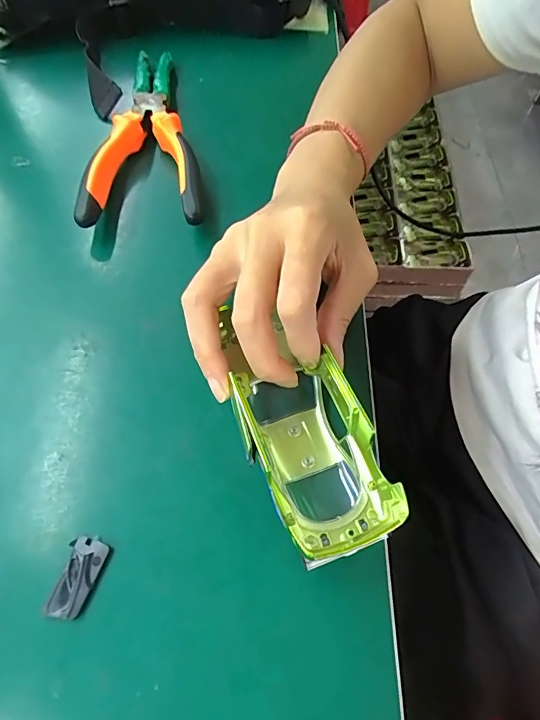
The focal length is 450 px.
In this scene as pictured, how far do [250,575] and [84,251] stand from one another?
0.22 m

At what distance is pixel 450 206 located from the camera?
3.475 ft

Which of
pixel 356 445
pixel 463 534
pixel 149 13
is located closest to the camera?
pixel 356 445

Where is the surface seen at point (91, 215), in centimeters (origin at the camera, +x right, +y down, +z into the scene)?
(-11.3, -9.2, 28.5)

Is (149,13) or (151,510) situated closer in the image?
(151,510)

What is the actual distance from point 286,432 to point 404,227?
36.40 inches

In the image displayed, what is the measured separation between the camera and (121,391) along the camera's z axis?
25.2cm

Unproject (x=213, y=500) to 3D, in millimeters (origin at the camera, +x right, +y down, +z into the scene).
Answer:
(-29, 71, 227)

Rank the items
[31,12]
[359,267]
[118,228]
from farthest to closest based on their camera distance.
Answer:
[31,12] → [118,228] → [359,267]

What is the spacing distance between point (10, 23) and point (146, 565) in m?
0.46

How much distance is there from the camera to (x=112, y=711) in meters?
0.18

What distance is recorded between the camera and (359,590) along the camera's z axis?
0.672 ft

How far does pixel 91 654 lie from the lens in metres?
0.19

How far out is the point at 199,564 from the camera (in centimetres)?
21.2

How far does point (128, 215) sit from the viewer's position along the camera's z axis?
30.4cm

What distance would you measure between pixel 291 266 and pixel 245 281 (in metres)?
0.02

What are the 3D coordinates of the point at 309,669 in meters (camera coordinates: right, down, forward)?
(0.017, 0.132, 0.192)

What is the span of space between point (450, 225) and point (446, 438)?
81.4cm

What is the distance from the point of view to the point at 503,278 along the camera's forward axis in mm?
1259

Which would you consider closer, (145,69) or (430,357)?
(145,69)

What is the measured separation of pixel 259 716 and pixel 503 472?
0.873 feet

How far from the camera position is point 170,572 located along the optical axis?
209 mm

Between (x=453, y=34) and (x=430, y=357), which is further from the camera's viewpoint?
(x=430, y=357)
